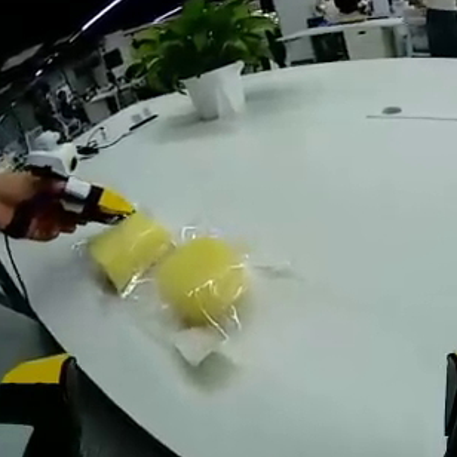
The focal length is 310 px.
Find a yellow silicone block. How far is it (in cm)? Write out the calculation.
Position in the image: (202, 279)
Endpoints: (174, 310), (235, 249)
Apparent size = √((235 − 174)² + (310 − 249)²) = 86 px
Physical size ≈ 7.6 cm
Depth = focal length × physical size ÷ apparent size = 310 × 7.6 ÷ 86 = 27.4 cm
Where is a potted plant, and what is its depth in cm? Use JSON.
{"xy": [198, 54], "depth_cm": 66.2}
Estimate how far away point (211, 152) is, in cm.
58.9
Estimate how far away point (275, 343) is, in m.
0.227
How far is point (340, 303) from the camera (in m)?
0.239
